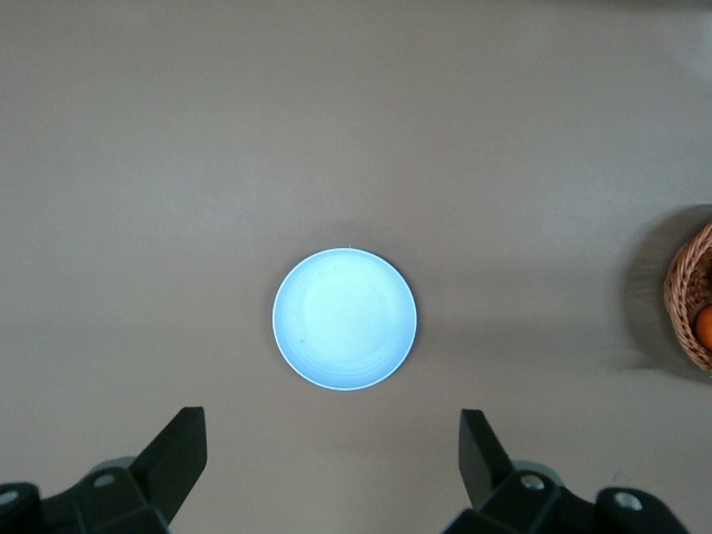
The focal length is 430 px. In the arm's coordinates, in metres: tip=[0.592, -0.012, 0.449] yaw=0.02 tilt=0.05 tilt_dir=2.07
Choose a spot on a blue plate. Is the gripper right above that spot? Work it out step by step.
Blue plate: pixel (346, 317)
Where the gripper would land: (359, 301)
Offset right in the image ≈ -0.018 m
Offset up in the image ≈ -0.024 m
Image right, in the arm's axes = (cos(yaw), sin(yaw)) = (cos(0.02), sin(0.02)) = (1.000, 0.020)
Image up, in the arm's axes = (-sin(yaw), cos(yaw)) = (-0.020, 1.000)
Move = offset right * image right + offset up * image up = -0.018 * (1.000, 0.020) + (-0.024) * (-0.020, 1.000) = (-0.018, -0.024) m
New position = tip + move = (0.592, -0.012) + (-0.018, -0.024) = (0.574, -0.036) m
Length of the move = sqrt((-0.018)^2 + (-0.024)^2) = 0.030 m
Lined up (within 0.02 m)? 0.030 >= 0.02, so no
